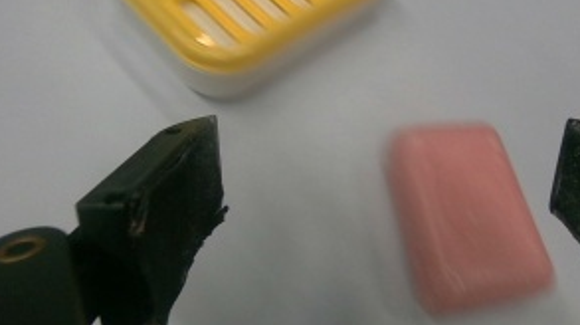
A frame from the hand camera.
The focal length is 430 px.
how far away is the pink soap bar from the camera in this shot
a: 13.5 inches
b: 6.5 inches
b
Does the pink soap bar surpass 5 inches in width?
a: No
b: Yes
a
